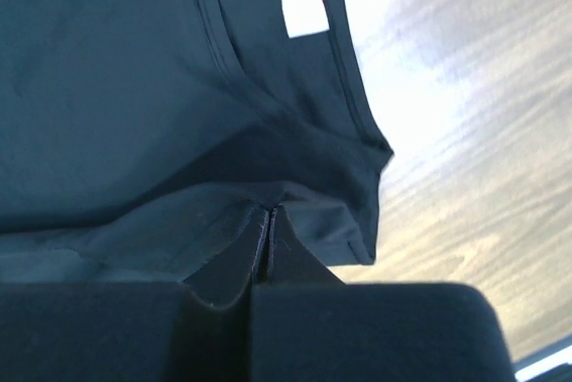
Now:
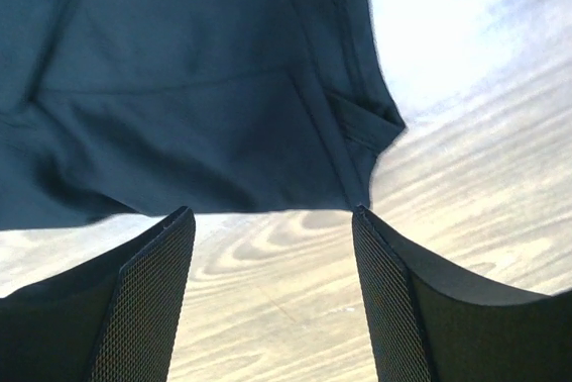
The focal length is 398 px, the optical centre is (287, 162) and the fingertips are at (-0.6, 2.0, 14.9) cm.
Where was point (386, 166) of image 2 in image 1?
[381, 185]
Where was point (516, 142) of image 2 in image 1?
[459, 166]
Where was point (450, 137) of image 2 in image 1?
[417, 165]
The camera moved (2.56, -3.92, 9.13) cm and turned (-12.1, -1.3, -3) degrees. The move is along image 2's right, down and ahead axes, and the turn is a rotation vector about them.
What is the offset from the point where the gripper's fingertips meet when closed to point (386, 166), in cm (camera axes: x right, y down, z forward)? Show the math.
Match in image 1: (381, 185)
Lens distortion: small
Corrected for the turn = (381, 185) rotated by (12.1, 1.3, 3) degrees = (392, 106)
Disparity in y = 106 − 166 = -60 px
Pixels from centre = 106 − 162 = -56 px
Depth = (focal length × move down − pixels from centre × move ahead) / disparity = (398 × (-3.92) − (-56) × 9.13) / (-60) = (-1560.16 − (-511.28)) / (-60) = -1048.88 / (-60) = 17.5 cm
Right of the camera = (x − centre x) × depth / focal length = (386 − 287) × 17.5 / 398 = 4.4 cm
Down from the camera = (y − centre y) × depth / focal length = (166 − 162) × 17.5 / 398 = 0.2 cm
Offset = (right, down, depth) − fingertips = (4.4, 0.2, 17.5) − (-0.6, 2.0, 14.9) = (5.0, -1.8, 2.6) cm
Would the fingertips close on that exact spot? no
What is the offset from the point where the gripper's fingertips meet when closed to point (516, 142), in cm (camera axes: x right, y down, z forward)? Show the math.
Match in image 1: (459, 166)
Lens distortion: small
Corrected for the turn = (459, 166) rotated by (12.1, 1.3, 3) degrees = (475, 90)
Disparity in y = 90 − 142 = -52 px
Pixels from centre = 90 − 162 = -72 px
Depth = (focal length × move down − pixels from centre × move ahead) / disparity = (398 × (-3.92) − (-72) × 9.13) / (-52) = (-1560.16 − (-657.36)) / (-52) = -902.8 / (-52) = 17.4 cm
Right of the camera = (x − centre x) × depth / focal length = (516 − 287) × 17.4 / 398 = 10.0 cm
Down from the camera = (y − centre y) × depth / focal length = (142 − 162) × 17.4 / 398 = -0.9 cm
Offset = (right, down, depth) − fingertips = (10.0, -0.9, 17.4) − (-0.6, 2.0, 14.9) = (10.6, -2.9, 2.5) cm
Would the fingertips close on that exact spot? no
